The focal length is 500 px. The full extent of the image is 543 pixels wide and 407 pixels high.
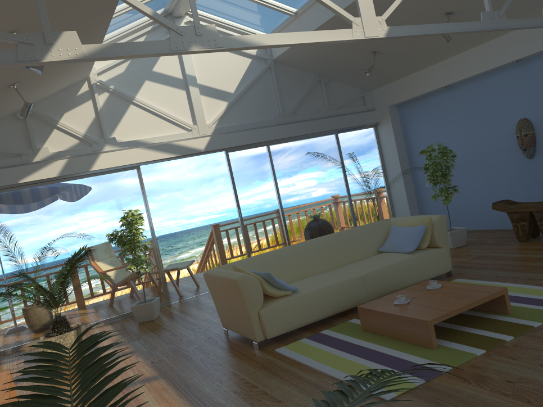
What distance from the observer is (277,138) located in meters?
7.77

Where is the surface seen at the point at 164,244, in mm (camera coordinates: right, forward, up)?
(-2899, 13579, -1125)

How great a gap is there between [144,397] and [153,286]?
3.35 meters

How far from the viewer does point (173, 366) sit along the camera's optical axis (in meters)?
4.19

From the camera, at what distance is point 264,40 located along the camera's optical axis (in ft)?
11.0

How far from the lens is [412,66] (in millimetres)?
7513

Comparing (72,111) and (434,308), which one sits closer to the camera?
(434,308)

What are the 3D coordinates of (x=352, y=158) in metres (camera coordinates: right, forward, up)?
(1.39, 8.53, 0.77)

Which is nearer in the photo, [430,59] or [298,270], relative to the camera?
[298,270]

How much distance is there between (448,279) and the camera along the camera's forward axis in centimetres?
506

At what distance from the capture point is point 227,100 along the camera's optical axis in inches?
297

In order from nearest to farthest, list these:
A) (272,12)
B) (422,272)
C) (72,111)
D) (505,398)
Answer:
(505,398) → (422,272) → (72,111) → (272,12)

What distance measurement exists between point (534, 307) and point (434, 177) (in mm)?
2975

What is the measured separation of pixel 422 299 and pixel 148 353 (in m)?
2.61

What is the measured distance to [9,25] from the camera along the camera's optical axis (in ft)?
12.1

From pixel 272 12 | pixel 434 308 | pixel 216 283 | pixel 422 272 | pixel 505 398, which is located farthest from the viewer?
pixel 272 12

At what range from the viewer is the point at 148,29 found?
702 centimetres

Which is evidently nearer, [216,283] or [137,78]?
[216,283]

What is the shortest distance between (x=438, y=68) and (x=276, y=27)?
97.3 inches

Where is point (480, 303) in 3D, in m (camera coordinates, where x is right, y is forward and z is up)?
(1.49, 3.54, -0.71)

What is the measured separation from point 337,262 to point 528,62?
366 cm

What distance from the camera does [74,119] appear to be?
657 cm

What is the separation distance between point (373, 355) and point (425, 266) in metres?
1.73
